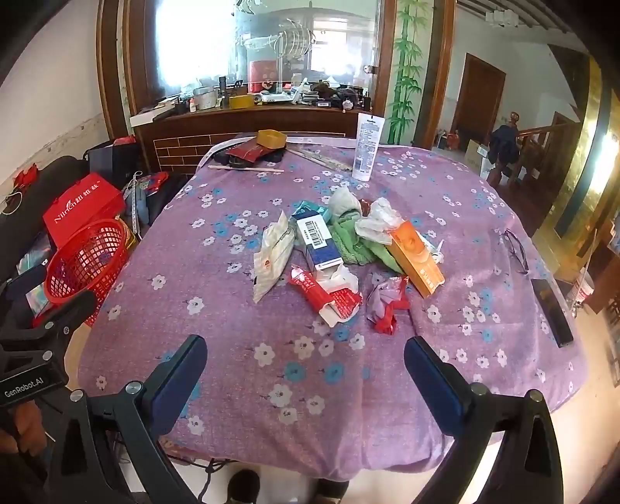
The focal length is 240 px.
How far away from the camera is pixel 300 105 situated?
2.625 feet

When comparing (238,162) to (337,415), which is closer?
(337,415)

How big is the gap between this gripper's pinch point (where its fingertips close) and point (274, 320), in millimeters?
151

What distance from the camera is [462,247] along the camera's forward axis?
1.245 feet

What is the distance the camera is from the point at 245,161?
20.16 inches

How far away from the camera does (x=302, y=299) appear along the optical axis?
0.964ft

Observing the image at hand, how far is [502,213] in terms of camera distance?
1.571ft

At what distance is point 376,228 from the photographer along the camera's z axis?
27.7 cm

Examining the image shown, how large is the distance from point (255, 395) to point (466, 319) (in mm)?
292

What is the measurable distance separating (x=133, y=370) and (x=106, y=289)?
6.47 inches

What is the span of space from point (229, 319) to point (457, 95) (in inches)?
188.10

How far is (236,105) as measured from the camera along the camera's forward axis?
0.782 m

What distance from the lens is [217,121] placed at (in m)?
0.837

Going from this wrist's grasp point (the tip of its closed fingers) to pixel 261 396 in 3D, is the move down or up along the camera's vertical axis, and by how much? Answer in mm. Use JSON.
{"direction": "down", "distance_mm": 90}

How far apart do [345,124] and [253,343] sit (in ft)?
3.019

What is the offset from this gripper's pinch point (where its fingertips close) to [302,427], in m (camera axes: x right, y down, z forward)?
(-0.004, 0.110, 0.055)

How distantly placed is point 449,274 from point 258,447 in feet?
1.145

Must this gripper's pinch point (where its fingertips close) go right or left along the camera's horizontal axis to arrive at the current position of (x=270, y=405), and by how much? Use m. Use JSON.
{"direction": "left", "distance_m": 0.035}

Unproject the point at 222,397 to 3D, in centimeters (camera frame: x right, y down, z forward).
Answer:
(-8.3, 12.9, 20.1)

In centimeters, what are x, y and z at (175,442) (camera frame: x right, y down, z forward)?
(-12.8, 17.1, 16.0)

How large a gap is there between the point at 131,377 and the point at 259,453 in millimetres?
165

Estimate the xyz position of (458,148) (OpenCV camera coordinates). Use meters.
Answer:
(2.590, -2.031, 3.062)

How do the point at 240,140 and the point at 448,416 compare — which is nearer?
the point at 448,416

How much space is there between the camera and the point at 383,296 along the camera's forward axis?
0.255m

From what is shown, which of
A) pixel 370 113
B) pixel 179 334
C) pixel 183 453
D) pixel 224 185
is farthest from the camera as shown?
pixel 370 113

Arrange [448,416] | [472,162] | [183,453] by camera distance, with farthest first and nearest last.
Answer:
[472,162]
[183,453]
[448,416]
